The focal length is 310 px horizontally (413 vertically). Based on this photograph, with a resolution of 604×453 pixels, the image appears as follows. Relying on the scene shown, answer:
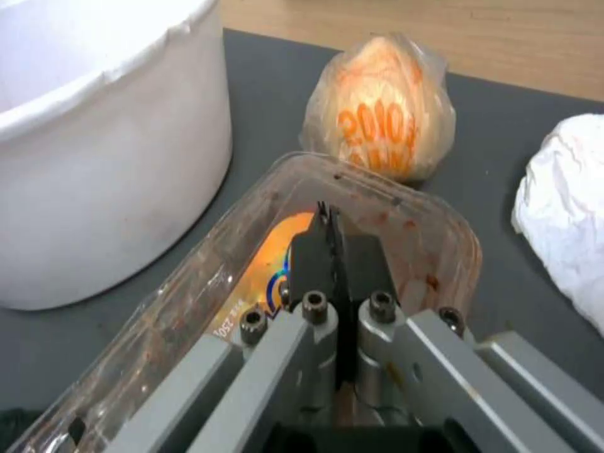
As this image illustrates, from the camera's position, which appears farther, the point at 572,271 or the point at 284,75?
the point at 284,75

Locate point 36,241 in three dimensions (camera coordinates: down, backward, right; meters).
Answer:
(0.006, -0.140, -0.123)

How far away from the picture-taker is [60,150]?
0.402 feet

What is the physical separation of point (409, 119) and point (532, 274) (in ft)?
0.274

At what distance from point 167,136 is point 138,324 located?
0.077m

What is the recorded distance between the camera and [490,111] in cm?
22.9

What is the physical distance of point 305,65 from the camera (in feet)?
1.033

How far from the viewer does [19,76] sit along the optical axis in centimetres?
25.3

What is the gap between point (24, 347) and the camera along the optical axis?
0.169 metres

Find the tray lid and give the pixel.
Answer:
(403, 221)

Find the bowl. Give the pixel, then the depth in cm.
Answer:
(94, 158), 13.3 cm

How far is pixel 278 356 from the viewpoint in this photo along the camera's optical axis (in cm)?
7.2

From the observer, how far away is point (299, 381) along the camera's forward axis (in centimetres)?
7.9

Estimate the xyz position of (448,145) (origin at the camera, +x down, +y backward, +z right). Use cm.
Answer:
(-3.4, -17.5, 8.4)

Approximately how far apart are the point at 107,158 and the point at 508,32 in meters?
0.361

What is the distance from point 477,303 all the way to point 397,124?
77 millimetres

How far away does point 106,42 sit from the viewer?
0.278 m

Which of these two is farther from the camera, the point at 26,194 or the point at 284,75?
the point at 284,75

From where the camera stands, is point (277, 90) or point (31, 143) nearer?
point (31, 143)
